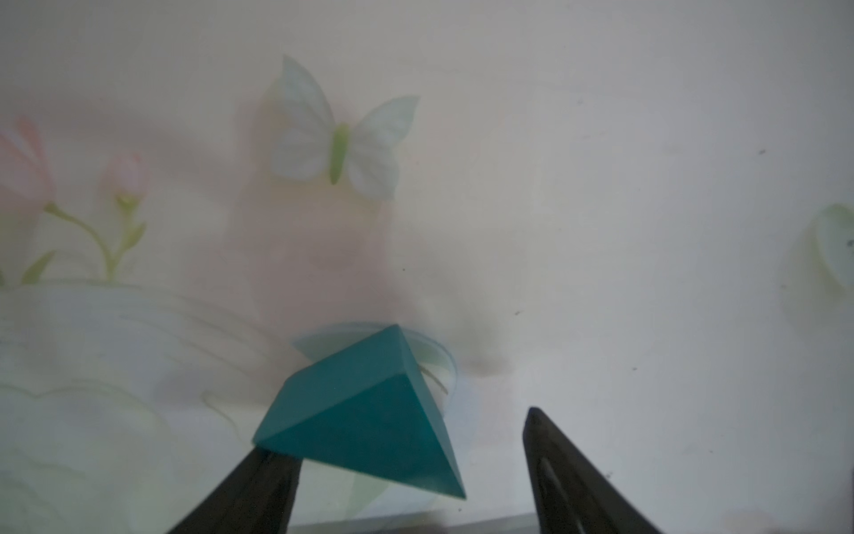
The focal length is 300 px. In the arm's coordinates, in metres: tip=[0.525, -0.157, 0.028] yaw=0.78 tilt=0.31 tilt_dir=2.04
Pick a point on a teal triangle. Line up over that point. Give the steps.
Teal triangle: at (365, 416)
Where the gripper would land: (418, 427)
Offset right in the image ≈ -0.015 m
Offset up in the image ≈ 0.016 m
Image right, in the arm's axes = (cos(yaw), sin(yaw)) = (cos(0.78), sin(0.78)) = (0.711, 0.703)
Image up, in the arm's axes = (-sin(yaw), cos(yaw)) = (-0.703, 0.711)
Move = offset right * image right + offset up * image up = -0.015 * (0.711, 0.703) + 0.016 * (-0.703, 0.711) = (-0.022, 0.001) m
New position = tip + move = (0.525, -0.157) + (-0.022, 0.001) = (0.503, -0.156) m
Distance to move = sqrt((-0.022)^2 + 0.001^2) = 0.022 m
Lined up before moving (within 0.02 m)? 0.022 >= 0.02, so no
